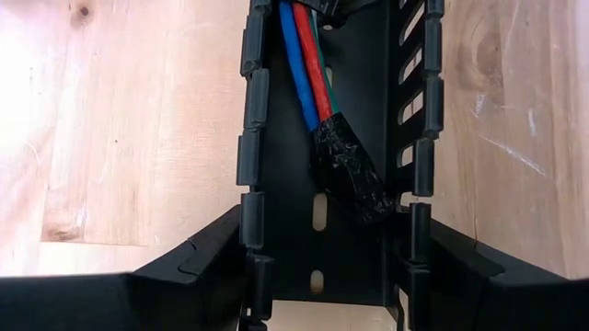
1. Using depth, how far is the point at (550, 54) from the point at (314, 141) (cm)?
9.5
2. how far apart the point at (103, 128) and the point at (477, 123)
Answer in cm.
14.3
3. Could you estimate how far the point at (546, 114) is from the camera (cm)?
10.7
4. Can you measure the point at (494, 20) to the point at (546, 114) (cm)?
4.0
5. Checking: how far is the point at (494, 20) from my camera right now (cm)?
11.2
